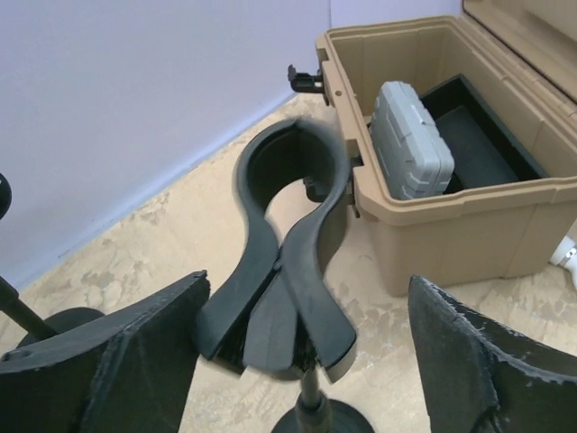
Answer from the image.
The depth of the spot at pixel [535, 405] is 5.6 cm.
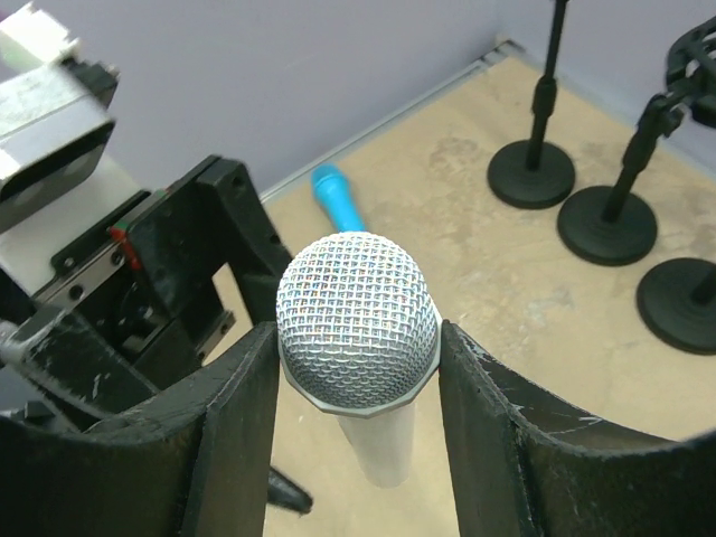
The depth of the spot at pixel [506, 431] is 7.4 cm.
